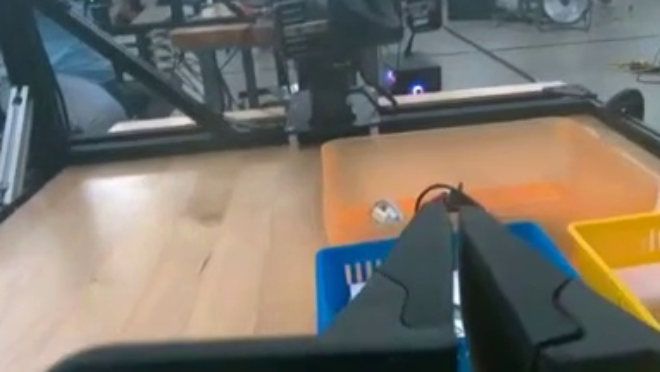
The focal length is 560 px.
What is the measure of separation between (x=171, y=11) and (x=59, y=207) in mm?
1680

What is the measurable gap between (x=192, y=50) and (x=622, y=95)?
5.322 ft

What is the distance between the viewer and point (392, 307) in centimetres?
6.6

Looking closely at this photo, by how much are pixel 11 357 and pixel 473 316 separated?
408mm

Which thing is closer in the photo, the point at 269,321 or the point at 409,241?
the point at 409,241

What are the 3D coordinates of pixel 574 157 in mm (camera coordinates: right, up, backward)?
(245, 28, -528)

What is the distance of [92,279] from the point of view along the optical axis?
49.6 cm

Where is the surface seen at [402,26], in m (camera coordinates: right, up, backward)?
(0.072, 0.158, -0.540)

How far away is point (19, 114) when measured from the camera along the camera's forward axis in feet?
2.35

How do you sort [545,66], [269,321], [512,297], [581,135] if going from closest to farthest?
1. [512,297]
2. [269,321]
3. [581,135]
4. [545,66]

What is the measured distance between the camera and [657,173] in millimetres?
546

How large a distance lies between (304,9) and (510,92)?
40.6 cm

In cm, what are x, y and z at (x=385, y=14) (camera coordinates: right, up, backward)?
(5.6, 17.1, -54.5)

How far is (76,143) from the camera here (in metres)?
0.79

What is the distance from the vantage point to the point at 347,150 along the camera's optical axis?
0.55 metres

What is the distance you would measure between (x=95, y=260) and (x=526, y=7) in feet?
14.50

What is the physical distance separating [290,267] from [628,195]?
0.28 meters

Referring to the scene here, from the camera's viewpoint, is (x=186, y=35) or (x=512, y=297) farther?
(x=186, y=35)

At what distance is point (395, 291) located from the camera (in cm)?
6.9

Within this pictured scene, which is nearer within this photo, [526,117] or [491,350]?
[491,350]

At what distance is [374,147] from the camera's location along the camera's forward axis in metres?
0.55

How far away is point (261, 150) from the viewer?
75.1cm

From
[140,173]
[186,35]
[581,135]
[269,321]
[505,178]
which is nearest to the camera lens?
[269,321]
